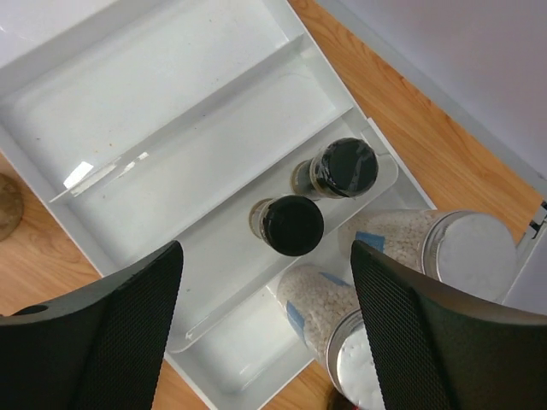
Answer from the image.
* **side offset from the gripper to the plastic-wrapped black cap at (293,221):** 0.017 meters to the right
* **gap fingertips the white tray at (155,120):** 0.210 meters
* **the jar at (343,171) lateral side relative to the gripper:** right
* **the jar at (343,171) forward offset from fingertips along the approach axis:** 0.080 meters
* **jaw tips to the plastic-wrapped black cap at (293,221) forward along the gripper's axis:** 0.051 meters
